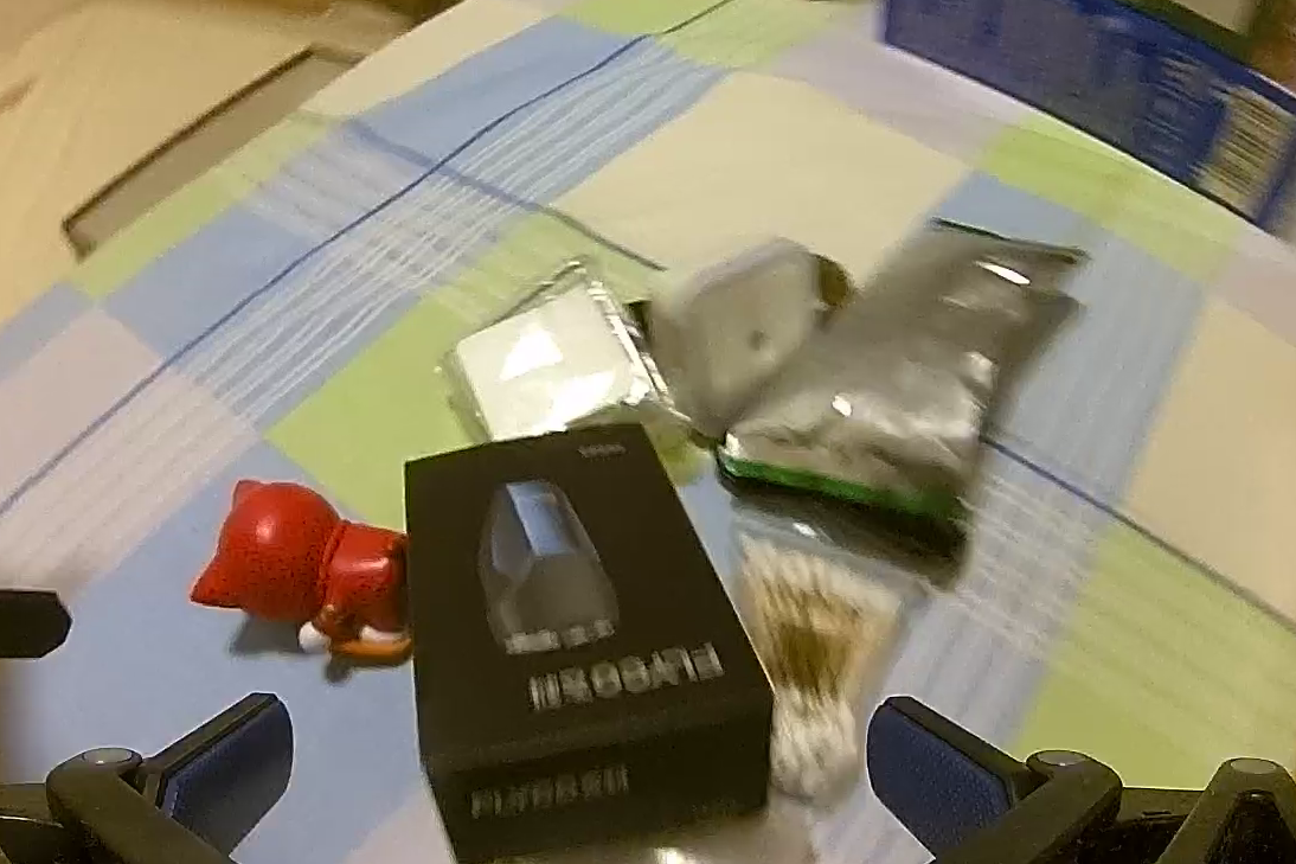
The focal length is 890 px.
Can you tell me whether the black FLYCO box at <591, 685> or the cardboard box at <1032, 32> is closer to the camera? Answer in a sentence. That would be the black FLYCO box.
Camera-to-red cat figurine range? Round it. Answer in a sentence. That's 10 inches.
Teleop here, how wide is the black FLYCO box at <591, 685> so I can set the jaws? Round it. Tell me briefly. Approximately 3 inches.
